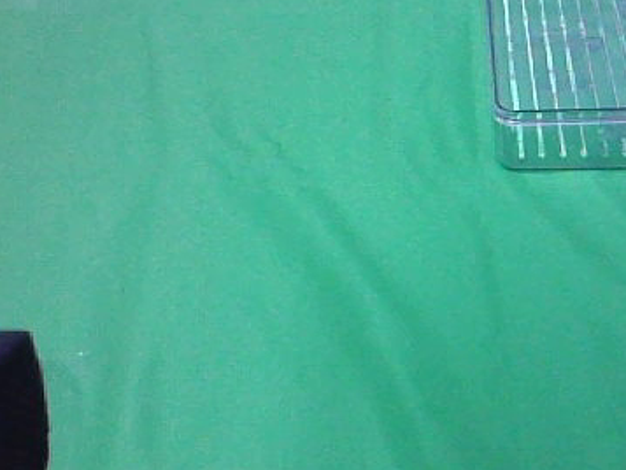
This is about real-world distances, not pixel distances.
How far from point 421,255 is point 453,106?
0.101 metres

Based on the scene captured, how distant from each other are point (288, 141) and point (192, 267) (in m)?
0.090

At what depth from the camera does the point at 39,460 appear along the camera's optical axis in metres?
0.125

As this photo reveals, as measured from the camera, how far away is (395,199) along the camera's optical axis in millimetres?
443

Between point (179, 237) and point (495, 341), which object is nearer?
point (495, 341)

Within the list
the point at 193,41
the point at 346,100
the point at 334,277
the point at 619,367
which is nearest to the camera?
the point at 619,367

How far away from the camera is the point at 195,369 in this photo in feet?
1.320

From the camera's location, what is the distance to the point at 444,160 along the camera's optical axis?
45.4cm

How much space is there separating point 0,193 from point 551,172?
29.0 centimetres

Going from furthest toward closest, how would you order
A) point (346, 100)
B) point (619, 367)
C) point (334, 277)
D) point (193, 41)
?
point (193, 41), point (346, 100), point (334, 277), point (619, 367)

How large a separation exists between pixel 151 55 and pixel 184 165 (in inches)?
3.67

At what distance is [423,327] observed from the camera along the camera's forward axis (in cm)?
40.0

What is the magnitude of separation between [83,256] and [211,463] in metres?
0.130

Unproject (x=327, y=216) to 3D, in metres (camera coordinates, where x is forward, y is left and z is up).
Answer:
(0.441, -0.007, 0.009)

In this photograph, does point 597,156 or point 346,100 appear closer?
point 597,156

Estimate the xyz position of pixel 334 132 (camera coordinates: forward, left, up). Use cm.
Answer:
(47.4, -1.1, 5.6)

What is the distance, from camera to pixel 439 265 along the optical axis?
417 millimetres

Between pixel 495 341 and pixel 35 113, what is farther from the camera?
pixel 35 113

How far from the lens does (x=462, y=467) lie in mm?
362

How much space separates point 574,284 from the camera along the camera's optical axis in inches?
15.87

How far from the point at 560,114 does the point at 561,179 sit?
3.7 centimetres

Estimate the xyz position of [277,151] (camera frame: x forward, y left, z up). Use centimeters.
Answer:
(47.1, 1.9, 4.5)

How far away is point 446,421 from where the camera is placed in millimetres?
373
